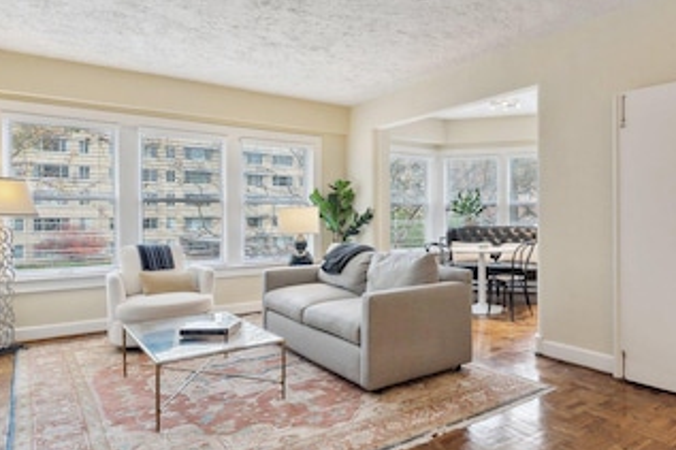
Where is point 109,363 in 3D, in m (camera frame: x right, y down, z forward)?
(-1.63, 1.07, 4.45)

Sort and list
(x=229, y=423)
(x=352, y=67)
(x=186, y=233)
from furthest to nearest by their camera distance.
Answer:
(x=186, y=233)
(x=352, y=67)
(x=229, y=423)

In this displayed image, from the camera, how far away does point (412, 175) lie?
7838mm

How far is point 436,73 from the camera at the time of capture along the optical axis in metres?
4.98

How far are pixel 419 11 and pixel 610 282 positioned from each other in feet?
7.91

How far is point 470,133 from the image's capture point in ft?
24.6

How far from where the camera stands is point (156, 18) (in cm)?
404

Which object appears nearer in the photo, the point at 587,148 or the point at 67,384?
the point at 587,148

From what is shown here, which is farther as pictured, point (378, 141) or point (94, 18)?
point (378, 141)

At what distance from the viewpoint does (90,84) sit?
5.50m

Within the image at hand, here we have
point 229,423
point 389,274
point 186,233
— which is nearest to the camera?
point 229,423

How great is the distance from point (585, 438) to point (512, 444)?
39 centimetres

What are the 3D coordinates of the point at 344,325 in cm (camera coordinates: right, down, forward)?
(11, 67, 342)

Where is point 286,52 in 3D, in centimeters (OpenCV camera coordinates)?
(-36, -155, 463)

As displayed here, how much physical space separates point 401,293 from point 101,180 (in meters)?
3.82

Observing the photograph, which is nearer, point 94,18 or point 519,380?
point 519,380

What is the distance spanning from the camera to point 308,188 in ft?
22.5

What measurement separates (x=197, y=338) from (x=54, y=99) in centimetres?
326

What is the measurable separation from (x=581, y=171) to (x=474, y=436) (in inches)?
82.6

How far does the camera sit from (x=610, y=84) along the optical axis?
3161 millimetres

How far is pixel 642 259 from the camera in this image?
292 centimetres

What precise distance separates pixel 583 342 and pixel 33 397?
372cm

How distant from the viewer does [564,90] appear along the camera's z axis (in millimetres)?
3536
